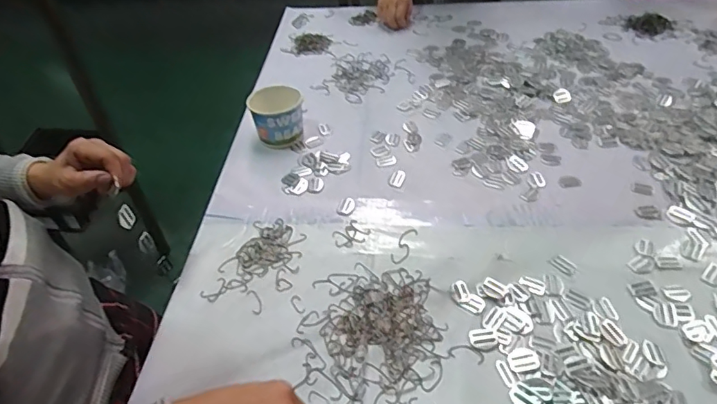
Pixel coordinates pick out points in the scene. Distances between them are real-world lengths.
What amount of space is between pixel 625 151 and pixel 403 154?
36.8 cm

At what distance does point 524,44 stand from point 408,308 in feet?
2.540

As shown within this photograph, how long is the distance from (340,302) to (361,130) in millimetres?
381

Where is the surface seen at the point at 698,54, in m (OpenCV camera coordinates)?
(0.718, -0.311, 1.055)

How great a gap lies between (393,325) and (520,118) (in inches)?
19.84

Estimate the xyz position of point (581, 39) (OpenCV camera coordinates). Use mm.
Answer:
(508, -370, 1141)

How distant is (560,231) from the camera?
71.0 cm

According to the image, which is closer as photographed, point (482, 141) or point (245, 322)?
point (245, 322)

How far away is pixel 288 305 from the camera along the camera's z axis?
2.106 ft

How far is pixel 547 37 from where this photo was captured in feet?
3.795

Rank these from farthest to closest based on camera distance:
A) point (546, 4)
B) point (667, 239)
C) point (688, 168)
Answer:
point (546, 4)
point (688, 168)
point (667, 239)

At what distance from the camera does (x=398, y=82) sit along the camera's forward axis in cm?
104.6

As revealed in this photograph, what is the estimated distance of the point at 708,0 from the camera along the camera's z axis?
1.229 meters

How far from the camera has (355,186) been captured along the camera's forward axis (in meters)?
0.811

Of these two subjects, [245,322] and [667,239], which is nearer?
[245,322]

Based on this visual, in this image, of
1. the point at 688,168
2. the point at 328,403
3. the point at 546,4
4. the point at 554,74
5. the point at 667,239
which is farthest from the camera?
the point at 546,4

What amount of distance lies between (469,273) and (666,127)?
0.493 meters

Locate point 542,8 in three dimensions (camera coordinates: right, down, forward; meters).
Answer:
(0.477, -0.500, 1.296)

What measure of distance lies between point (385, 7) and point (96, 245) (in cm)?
112.4

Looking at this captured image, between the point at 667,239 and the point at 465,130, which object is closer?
the point at 667,239

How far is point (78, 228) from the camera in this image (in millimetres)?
1491

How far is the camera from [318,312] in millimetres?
634

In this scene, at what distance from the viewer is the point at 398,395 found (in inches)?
21.56
